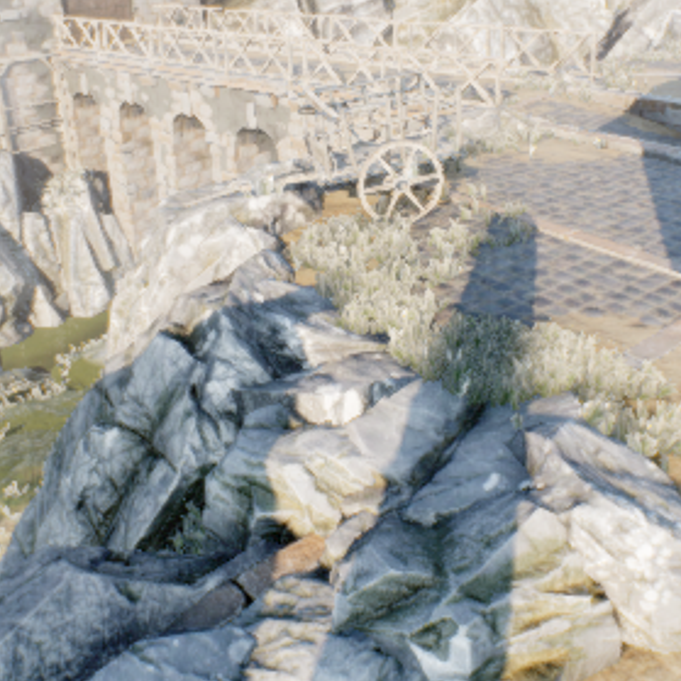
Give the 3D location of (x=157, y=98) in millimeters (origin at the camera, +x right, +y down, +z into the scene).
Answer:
(-5758, -7664, 23578)

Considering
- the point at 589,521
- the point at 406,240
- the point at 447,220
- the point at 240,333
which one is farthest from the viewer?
the point at 447,220

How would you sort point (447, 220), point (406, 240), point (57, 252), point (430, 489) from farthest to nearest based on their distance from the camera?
point (57, 252)
point (447, 220)
point (406, 240)
point (430, 489)

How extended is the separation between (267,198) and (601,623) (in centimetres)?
696

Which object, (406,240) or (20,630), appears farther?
(406,240)

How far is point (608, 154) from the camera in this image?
13.3 meters

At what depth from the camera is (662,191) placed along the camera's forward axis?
11528mm

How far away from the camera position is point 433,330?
26.5ft

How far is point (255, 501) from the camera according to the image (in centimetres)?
574

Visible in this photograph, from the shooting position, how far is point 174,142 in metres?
23.9

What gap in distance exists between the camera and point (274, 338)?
7.64 m

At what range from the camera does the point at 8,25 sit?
25.1 metres

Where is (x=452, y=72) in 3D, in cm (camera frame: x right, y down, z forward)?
(299, -722, 1989)

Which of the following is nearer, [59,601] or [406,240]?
[59,601]

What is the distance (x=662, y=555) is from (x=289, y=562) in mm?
2303

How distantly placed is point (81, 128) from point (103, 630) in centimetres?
2617

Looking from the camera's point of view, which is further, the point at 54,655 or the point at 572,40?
the point at 572,40

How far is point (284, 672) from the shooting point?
4438 millimetres

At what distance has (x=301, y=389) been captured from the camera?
22.1ft

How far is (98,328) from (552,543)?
23233 millimetres

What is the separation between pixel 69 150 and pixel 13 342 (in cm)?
761

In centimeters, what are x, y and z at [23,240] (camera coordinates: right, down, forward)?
(-1077, -355, 2632)

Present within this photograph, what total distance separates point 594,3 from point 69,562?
32528 mm
